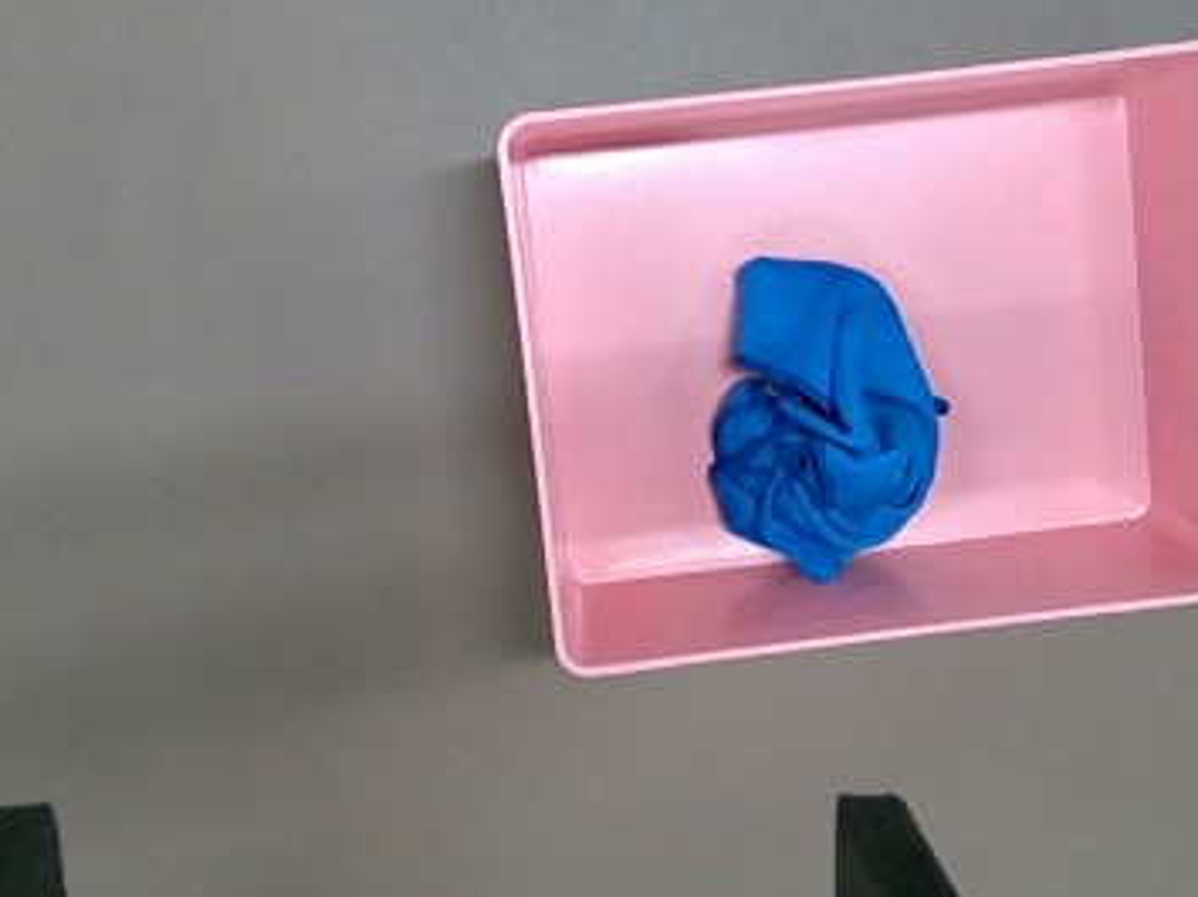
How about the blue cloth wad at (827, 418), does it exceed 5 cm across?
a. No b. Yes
b
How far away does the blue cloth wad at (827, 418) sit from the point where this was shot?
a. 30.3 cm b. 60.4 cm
b
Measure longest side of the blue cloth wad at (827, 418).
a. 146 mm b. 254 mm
a
